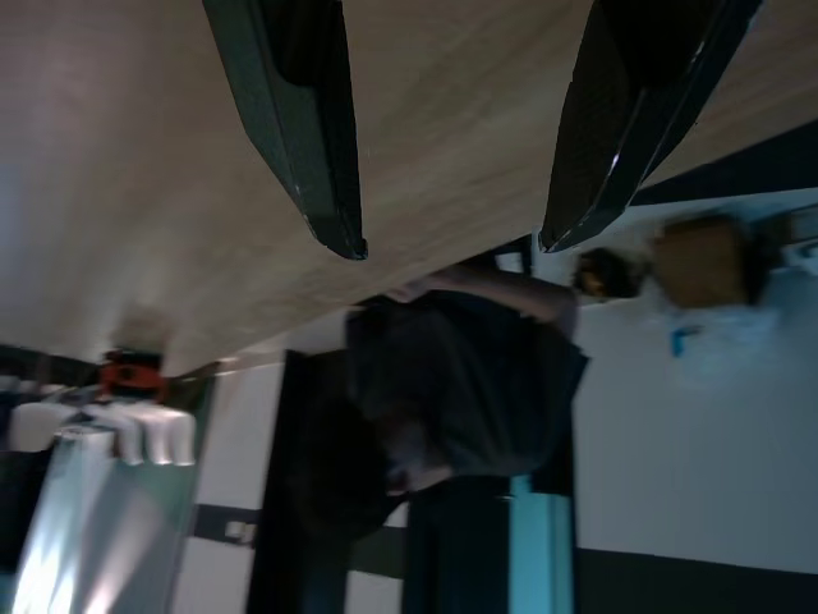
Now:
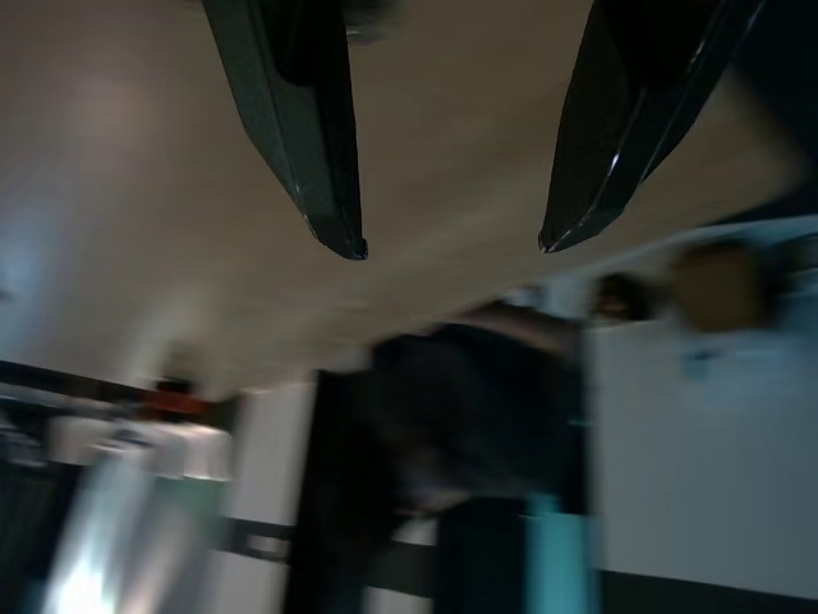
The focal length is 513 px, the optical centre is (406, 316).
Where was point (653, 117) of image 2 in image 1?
on the gripper
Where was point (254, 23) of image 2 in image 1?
on the gripper
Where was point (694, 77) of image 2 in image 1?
on the gripper
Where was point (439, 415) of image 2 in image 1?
[424, 389]
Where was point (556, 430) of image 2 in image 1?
[549, 404]
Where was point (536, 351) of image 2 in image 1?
[528, 320]
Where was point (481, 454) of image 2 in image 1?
[469, 431]
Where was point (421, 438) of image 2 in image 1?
[404, 414]
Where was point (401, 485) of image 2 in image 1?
[384, 464]
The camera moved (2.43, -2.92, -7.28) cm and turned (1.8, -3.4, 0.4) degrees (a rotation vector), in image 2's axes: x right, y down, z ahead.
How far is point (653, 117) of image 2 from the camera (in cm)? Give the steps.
Match in image 1: it moves with the camera, so can't triangulate
Depth by eye ≈ 6.6 cm
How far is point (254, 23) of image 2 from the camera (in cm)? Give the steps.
Match in image 1: it moves with the camera, so can't triangulate
Depth by eye ≈ 5.7 cm
